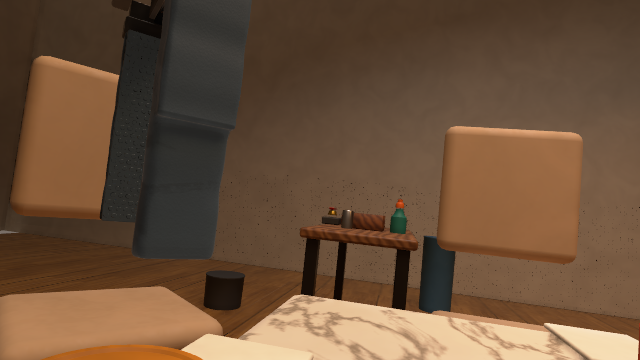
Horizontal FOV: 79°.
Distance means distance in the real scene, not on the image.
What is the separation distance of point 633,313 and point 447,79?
3469 mm

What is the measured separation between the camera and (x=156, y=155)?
0.392 feet

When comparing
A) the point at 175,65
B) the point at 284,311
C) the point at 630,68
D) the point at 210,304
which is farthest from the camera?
the point at 630,68

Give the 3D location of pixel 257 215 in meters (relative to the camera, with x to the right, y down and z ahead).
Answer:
(-0.872, 0.495, 5.408)

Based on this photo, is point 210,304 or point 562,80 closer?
point 210,304

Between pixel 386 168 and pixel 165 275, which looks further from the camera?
pixel 386 168

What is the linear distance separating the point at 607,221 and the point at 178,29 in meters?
5.610

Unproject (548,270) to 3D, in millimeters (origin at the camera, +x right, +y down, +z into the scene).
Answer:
(2723, 1079, 4619)

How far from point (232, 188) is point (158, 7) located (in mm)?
5414

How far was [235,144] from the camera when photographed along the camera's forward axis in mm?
5569

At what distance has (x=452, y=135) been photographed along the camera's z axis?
62.70 inches

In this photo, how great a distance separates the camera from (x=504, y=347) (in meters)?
0.496

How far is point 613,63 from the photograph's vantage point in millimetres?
4676

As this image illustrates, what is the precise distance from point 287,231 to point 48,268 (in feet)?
8.832

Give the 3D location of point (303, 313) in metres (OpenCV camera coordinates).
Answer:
(-0.024, 0.191, 0.556)

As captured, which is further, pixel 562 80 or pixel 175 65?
pixel 562 80

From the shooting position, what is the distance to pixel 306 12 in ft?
18.140

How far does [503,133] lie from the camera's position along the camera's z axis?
155.3 centimetres

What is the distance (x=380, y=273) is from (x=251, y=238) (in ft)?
5.976

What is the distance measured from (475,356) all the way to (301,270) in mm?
4890

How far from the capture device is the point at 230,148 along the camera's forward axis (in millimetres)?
5579

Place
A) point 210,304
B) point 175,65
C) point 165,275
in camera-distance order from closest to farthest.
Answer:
point 175,65, point 210,304, point 165,275

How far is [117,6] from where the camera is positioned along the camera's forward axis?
9.27 inches
